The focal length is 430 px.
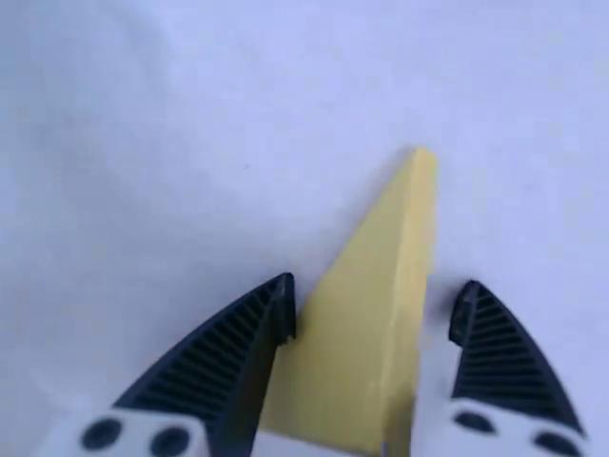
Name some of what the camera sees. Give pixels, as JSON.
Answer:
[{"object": "yellow triangle", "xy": [370, 287]}]

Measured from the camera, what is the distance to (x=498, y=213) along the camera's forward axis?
13.5 cm

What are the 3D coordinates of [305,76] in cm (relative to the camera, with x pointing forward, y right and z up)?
(12.3, 0.2, 4.1)

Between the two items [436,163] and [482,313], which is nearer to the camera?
[482,313]

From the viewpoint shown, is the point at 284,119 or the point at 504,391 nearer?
the point at 504,391

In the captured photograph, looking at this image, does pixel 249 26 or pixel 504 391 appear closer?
pixel 504 391

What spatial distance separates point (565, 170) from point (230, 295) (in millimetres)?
112

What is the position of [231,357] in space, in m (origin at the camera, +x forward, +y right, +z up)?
(0.096, -0.015, -0.030)

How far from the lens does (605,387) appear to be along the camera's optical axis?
0.503 ft

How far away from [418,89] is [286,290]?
0.225 ft

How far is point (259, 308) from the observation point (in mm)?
113

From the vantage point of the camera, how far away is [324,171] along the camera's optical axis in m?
0.132

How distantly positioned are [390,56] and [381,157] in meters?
0.028

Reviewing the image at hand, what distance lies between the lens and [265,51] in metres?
0.121

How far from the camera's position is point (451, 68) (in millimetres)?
122

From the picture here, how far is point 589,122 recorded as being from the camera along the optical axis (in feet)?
0.408

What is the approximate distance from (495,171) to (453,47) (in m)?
0.039

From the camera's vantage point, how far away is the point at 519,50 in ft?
0.392
